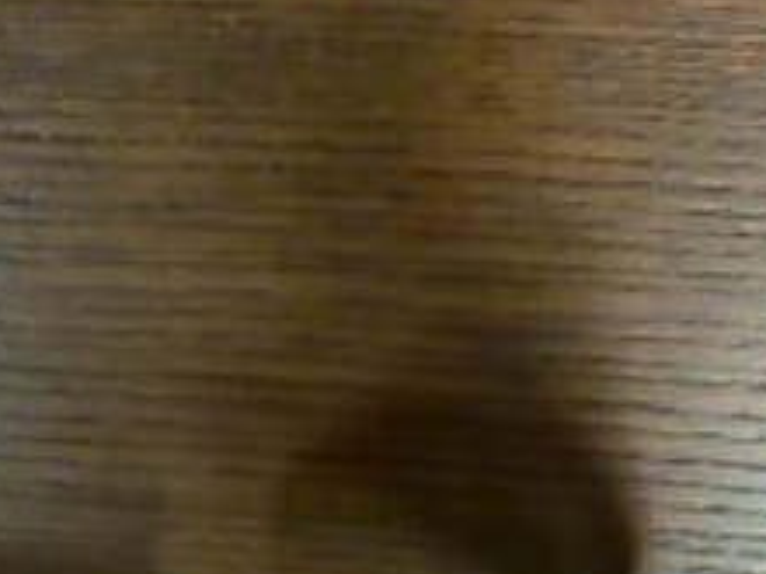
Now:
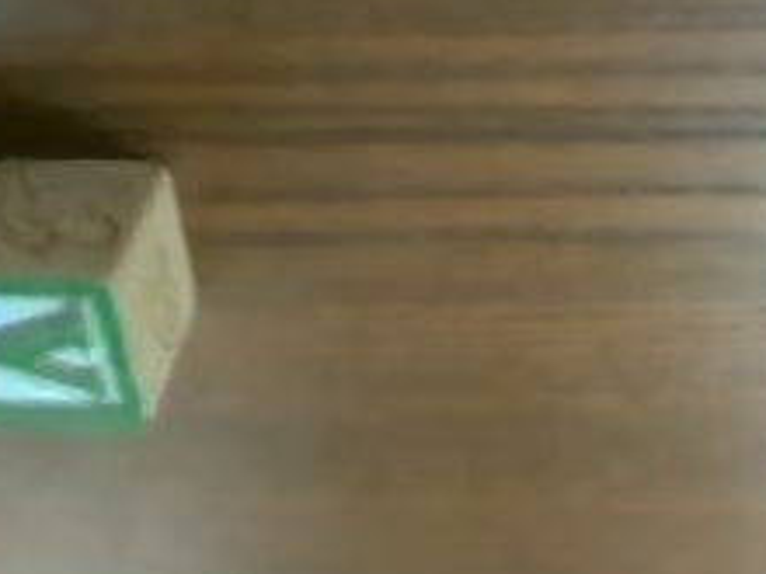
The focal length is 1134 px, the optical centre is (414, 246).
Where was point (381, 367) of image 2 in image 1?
out of view
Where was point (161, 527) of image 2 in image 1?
out of view
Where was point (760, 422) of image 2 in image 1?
out of view
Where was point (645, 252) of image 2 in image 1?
out of view
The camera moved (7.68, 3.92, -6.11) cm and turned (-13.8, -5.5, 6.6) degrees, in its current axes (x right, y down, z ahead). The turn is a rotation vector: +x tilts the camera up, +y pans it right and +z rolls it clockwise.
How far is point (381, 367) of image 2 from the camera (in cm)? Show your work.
Match in image 1: out of view, so can't triangulate
Depth by eye ≈ 20.2 cm
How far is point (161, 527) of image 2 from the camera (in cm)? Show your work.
Match in image 1: out of view, so can't triangulate
Depth by eye ≈ 23.5 cm
